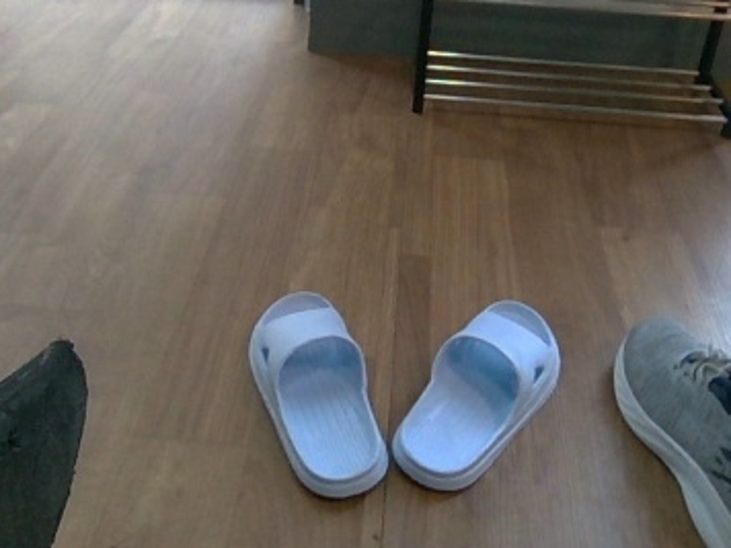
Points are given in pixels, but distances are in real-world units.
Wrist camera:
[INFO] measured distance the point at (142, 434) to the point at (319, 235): 34.5 cm
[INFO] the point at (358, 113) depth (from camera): 125.7 cm
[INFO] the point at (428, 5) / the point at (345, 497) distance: 80.3 cm
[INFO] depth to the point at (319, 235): 99.2 cm
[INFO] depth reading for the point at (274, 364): 75.4 cm
